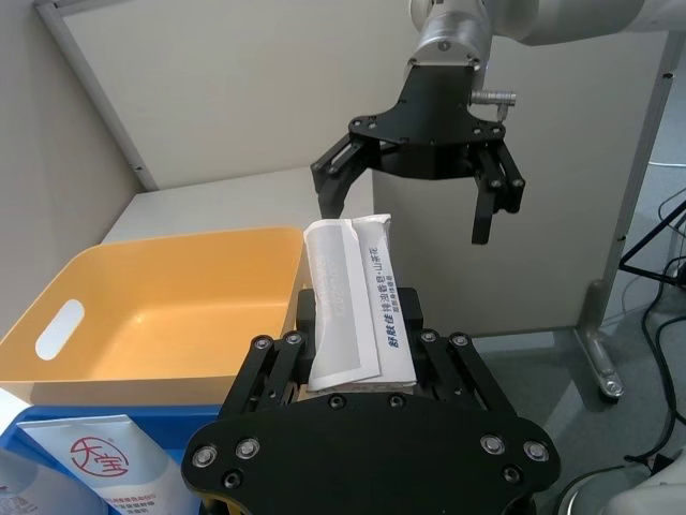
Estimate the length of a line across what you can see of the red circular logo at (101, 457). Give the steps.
Physical size: about 3.5 cm
Endpoints: (72, 457), (125, 457)
Apparent size = 125 - 72 = 53 px
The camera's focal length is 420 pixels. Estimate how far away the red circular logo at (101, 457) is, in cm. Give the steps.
Distance from the camera = focal length * physical size / apparent size = 420 * 3.5 / 53 = 27.7 cm
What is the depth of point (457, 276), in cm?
112.2
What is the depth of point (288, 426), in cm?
11.4
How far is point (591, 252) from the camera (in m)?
1.07
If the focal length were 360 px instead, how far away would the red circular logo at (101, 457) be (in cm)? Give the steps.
Distance from the camera = focal length * physical size / apparent size = 360 * 3.5 / 53 = 23.8 cm
